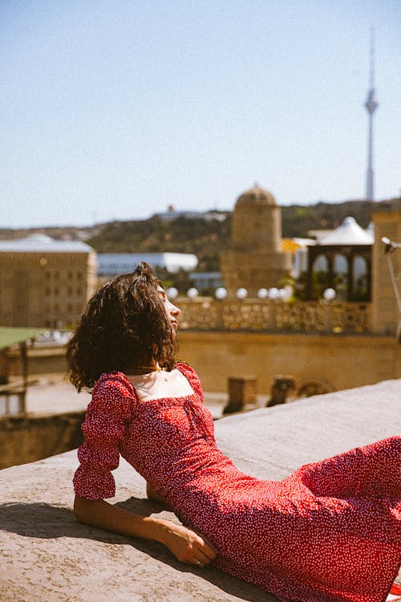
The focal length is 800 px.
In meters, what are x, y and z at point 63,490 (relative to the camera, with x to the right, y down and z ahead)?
(-0.45, 0.63, 2.64)

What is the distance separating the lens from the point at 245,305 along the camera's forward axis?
1848 centimetres

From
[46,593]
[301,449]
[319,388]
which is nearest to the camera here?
[46,593]

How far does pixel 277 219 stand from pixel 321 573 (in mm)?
23913

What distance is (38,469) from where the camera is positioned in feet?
9.60

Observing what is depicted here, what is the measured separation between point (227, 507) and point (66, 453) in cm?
128

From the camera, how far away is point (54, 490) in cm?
264

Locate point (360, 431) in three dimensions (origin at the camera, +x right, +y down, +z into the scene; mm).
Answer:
(809, 659, 4027)

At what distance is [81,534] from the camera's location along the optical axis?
2.20 metres

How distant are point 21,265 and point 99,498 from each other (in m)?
40.5

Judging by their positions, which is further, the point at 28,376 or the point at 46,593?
the point at 28,376

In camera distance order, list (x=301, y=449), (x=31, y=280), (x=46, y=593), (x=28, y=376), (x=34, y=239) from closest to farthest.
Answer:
(x=46, y=593)
(x=301, y=449)
(x=28, y=376)
(x=31, y=280)
(x=34, y=239)

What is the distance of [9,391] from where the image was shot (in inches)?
503

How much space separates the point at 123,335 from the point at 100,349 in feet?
0.30

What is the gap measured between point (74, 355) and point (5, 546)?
64 cm

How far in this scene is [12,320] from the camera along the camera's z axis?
41750mm

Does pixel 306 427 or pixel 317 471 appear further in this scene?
pixel 306 427

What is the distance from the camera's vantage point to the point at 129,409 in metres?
2.27

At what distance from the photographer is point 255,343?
59.9 ft

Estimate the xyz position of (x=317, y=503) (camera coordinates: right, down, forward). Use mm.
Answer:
(309, 536, 2107)

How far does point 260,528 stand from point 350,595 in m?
0.30

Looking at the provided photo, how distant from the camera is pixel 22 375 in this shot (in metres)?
24.3

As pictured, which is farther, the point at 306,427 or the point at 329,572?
the point at 306,427
